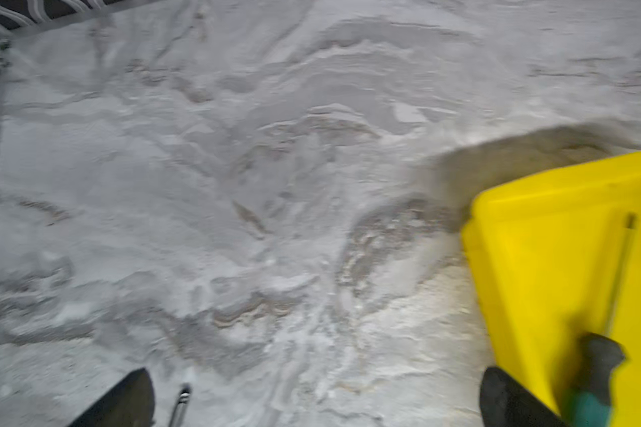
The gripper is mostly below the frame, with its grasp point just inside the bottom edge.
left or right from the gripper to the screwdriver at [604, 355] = right
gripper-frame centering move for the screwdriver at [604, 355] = right: 20.0 cm, down: 10.7 cm
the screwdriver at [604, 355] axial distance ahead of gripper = 10.3 cm
